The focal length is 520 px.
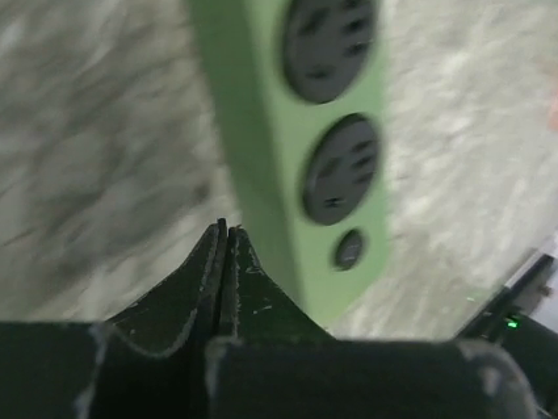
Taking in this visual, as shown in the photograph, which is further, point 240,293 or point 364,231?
point 364,231

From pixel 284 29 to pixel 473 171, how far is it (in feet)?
0.728

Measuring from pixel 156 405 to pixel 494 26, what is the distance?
0.256 m

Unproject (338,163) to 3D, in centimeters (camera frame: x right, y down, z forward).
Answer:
(1.7, -1.4, 15.3)

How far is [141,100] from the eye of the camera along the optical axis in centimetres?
13.4

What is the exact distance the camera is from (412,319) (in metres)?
0.342

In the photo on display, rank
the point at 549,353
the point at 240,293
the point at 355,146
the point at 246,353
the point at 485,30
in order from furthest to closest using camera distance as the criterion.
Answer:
the point at 549,353 > the point at 485,30 > the point at 355,146 > the point at 240,293 > the point at 246,353

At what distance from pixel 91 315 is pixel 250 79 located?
0.281 feet

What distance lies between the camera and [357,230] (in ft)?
0.592

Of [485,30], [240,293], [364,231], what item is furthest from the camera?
[485,30]

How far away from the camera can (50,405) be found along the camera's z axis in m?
0.031

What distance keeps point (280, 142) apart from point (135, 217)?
0.049 metres

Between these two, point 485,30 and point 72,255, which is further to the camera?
point 485,30

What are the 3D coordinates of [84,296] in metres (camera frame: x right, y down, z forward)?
(-0.057, 0.025, 0.149)

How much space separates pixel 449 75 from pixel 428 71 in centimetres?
2.0

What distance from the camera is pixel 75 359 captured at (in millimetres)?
33

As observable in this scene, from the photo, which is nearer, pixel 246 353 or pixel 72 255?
pixel 246 353

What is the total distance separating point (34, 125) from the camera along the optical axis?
0.117m

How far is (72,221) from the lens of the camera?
135mm

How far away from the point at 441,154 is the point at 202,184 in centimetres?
15.4

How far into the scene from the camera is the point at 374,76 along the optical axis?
151 millimetres

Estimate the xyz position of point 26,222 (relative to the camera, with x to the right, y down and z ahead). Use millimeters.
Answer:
(-64, 3, 126)

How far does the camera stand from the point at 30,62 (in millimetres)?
110
